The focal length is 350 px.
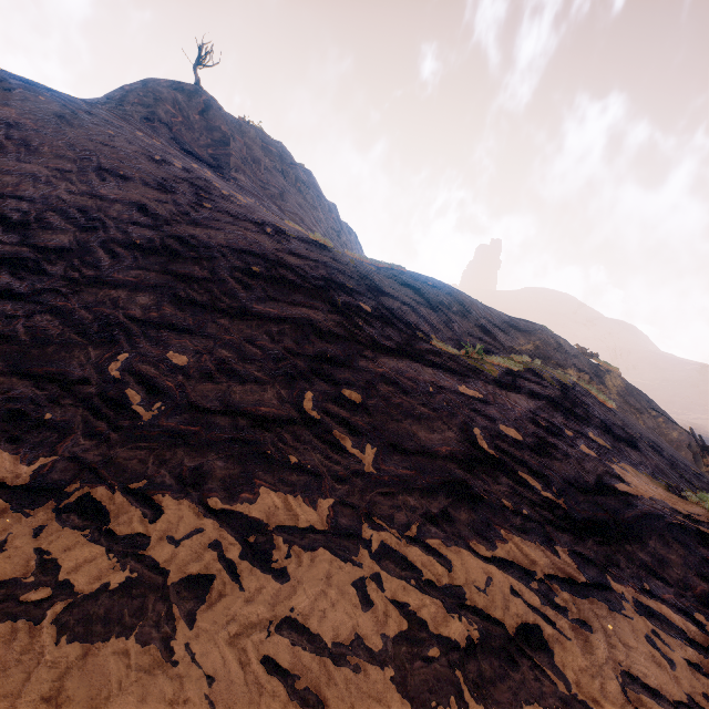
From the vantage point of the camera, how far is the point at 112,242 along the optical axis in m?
8.68

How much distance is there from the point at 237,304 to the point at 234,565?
18.7ft

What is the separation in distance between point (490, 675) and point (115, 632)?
2.84 m

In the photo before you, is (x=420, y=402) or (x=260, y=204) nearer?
(x=420, y=402)

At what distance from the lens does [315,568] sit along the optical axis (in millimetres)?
3324

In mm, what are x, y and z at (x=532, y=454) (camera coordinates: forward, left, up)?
(6137, -3078, -1736)

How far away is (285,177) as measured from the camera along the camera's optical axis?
96.1ft

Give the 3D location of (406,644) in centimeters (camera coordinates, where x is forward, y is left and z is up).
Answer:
(288, -42, -235)

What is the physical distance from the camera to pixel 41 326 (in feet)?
19.3

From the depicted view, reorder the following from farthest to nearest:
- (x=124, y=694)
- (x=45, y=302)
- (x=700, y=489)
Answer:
1. (x=700, y=489)
2. (x=45, y=302)
3. (x=124, y=694)

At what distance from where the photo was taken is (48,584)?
2.67 m

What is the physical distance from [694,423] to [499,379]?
94.8 m

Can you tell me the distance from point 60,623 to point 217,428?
8.27 ft

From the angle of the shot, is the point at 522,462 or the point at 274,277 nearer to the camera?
the point at 522,462

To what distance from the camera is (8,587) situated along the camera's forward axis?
258 centimetres

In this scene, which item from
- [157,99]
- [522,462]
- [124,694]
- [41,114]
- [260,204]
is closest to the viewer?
[124,694]

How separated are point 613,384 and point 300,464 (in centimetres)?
1669

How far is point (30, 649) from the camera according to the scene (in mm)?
2287

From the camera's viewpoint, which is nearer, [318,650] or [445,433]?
[318,650]

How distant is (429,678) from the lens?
2.68m

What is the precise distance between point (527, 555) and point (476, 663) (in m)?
1.66

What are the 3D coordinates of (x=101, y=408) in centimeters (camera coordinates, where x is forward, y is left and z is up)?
(464, 331, -70)

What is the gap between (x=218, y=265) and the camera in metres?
8.94
